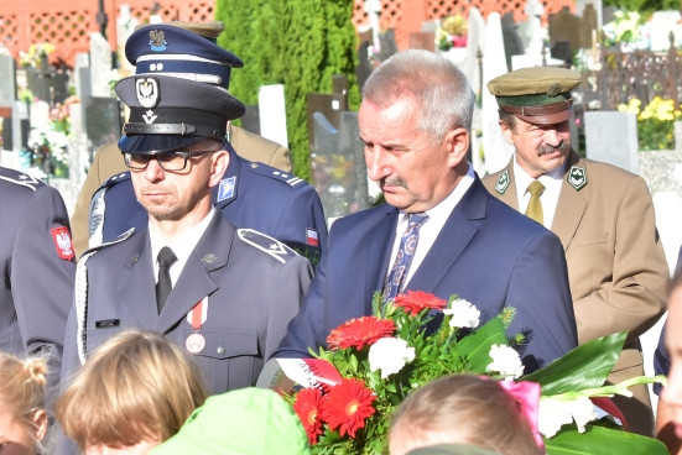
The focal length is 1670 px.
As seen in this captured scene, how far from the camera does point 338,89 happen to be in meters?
15.4

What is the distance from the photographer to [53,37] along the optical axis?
3699 centimetres

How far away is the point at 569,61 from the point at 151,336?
1638 cm

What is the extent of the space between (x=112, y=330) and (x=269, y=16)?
41.6ft

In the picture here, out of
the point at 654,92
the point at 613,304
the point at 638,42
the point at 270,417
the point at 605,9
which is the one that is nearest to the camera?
the point at 270,417

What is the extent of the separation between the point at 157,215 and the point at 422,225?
2.63ft

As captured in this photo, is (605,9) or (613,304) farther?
(605,9)

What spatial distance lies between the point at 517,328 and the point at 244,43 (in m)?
13.6

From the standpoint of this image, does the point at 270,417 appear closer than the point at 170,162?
Yes

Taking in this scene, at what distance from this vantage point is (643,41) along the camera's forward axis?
72.7 feet

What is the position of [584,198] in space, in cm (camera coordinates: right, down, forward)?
(89, -11, 614)

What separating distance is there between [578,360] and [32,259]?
6.68ft

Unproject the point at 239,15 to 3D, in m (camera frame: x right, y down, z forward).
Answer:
(-1.08, -2.26, 17.77)

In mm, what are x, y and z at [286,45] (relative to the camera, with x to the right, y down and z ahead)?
(-553, -1852, 16956)

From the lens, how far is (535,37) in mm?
24445

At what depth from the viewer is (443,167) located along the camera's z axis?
432 cm

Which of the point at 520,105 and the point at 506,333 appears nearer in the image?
the point at 506,333

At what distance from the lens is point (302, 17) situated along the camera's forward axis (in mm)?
17008

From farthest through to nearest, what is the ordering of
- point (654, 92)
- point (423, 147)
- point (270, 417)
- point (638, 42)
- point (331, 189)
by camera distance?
point (638, 42) > point (654, 92) > point (331, 189) > point (423, 147) > point (270, 417)

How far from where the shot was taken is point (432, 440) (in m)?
3.20

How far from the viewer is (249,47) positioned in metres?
17.3

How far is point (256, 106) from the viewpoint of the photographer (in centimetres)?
1281

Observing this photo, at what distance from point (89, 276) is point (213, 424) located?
4.62 feet
